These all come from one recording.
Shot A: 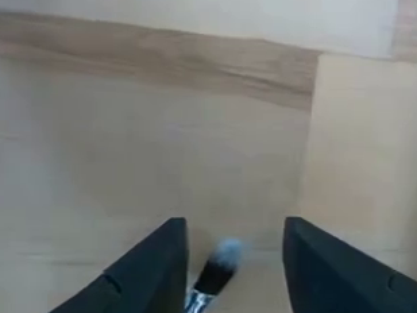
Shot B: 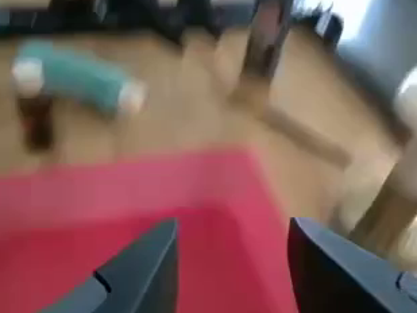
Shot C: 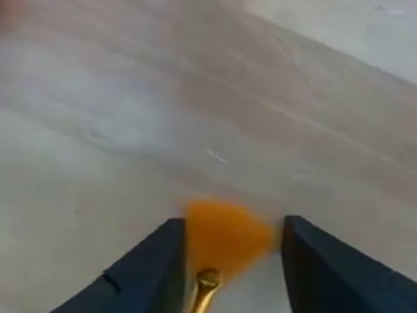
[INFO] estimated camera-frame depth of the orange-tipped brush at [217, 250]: 10.3 cm
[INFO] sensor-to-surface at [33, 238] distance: 10.5 cm
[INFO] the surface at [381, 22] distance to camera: 9.7 cm
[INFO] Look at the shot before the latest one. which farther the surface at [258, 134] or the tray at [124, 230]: the surface at [258, 134]
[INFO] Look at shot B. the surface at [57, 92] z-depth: 53.8 cm
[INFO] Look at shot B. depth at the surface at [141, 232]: 41.6 cm
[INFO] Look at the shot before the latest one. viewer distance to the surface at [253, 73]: 61.9 cm
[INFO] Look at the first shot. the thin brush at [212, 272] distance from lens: 10.6 cm
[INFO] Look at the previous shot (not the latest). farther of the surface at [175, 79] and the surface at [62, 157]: the surface at [175, 79]
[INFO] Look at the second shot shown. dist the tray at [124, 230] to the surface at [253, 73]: 31.0 cm
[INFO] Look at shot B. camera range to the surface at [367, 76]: 64.5 cm
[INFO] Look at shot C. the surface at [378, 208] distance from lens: 10.2 cm
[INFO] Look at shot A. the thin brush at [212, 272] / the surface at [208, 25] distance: 5.8 cm
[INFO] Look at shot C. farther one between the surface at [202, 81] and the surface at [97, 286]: the surface at [202, 81]
